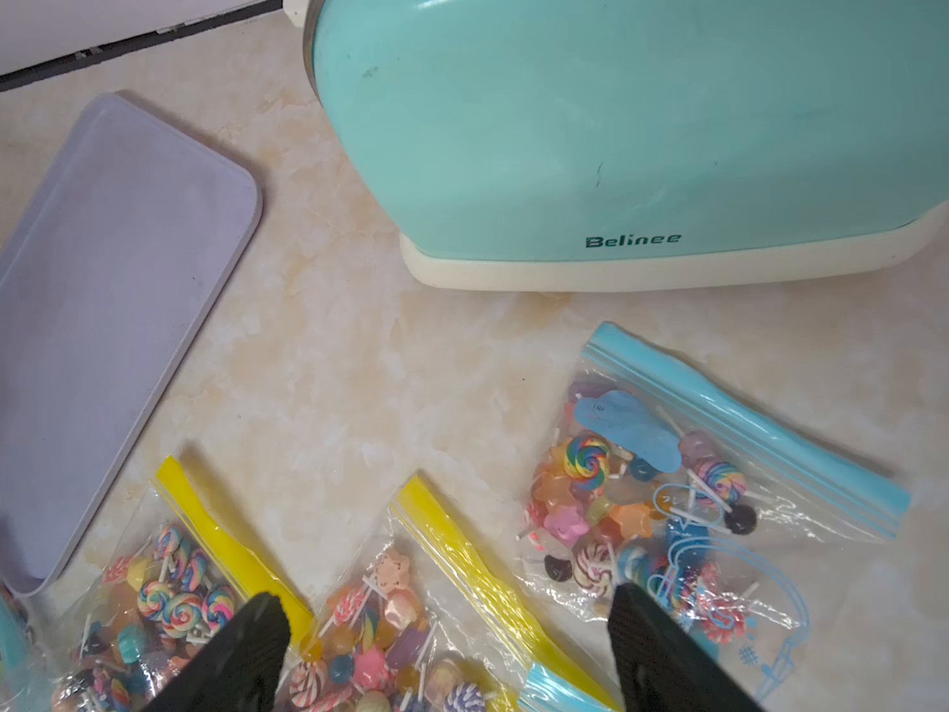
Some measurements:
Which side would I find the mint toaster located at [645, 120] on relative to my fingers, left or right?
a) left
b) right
b)
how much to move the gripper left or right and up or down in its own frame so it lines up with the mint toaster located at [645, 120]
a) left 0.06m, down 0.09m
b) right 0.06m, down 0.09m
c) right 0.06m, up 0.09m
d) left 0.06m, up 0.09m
c)
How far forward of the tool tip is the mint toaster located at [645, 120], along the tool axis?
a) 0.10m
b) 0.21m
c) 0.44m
a)
